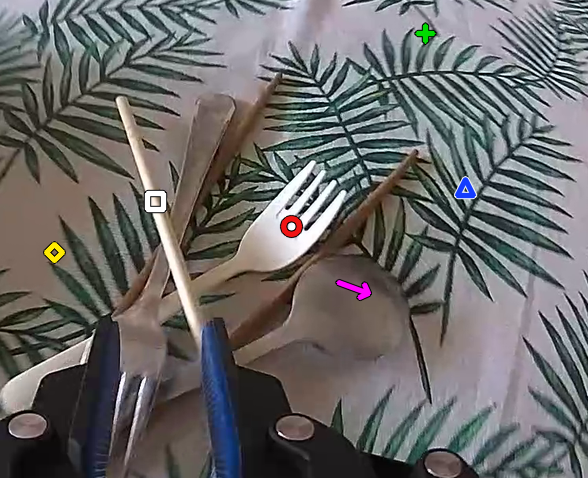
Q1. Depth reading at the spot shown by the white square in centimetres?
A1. about 18.7 cm

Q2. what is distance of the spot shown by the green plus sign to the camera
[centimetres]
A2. about 27.6 cm

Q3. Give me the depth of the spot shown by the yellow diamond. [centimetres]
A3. about 18.3 cm

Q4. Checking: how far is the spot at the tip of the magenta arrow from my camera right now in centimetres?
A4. about 19.1 cm

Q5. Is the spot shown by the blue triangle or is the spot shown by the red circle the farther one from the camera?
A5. the spot shown by the blue triangle

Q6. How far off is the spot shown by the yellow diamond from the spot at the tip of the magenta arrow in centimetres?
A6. about 12.9 cm

